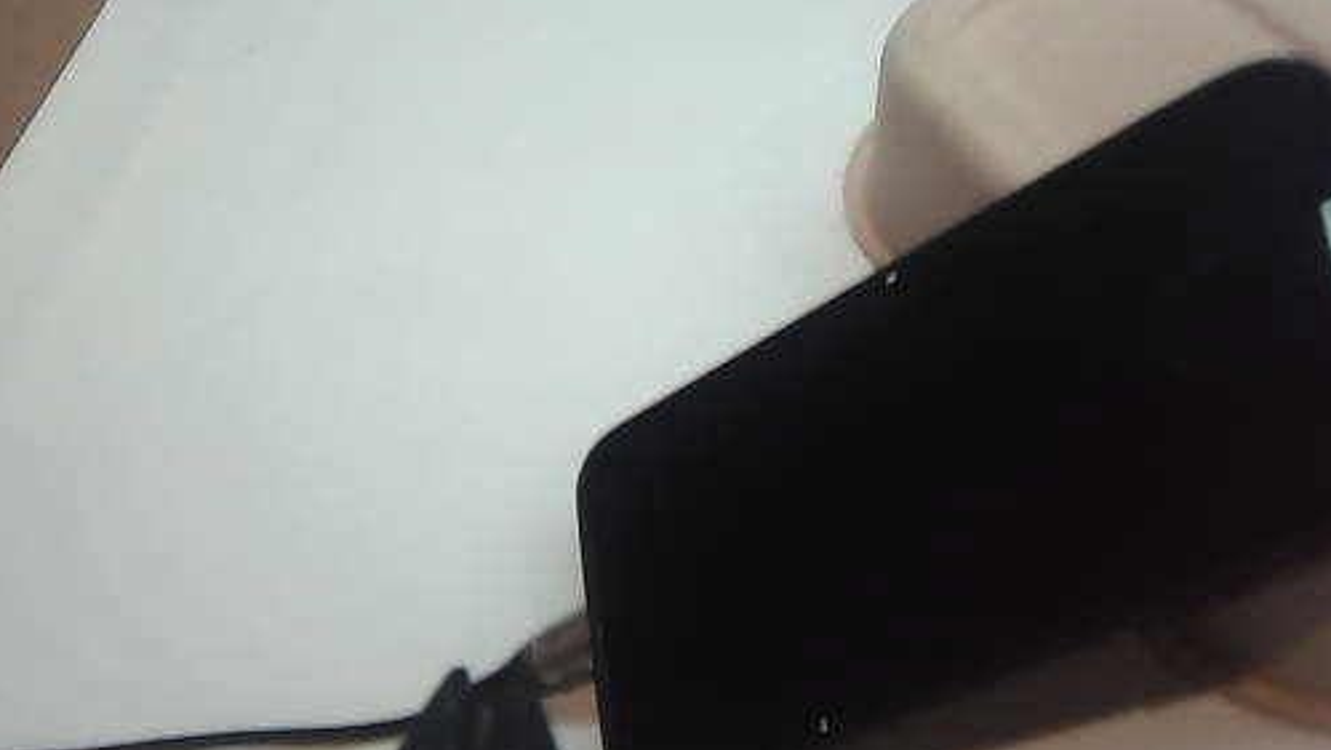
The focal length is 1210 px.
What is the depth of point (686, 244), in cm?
32.5
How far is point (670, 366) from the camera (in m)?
0.301
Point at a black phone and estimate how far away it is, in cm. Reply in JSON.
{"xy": [1150, 388], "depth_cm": 19.0}
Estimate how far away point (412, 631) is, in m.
0.280
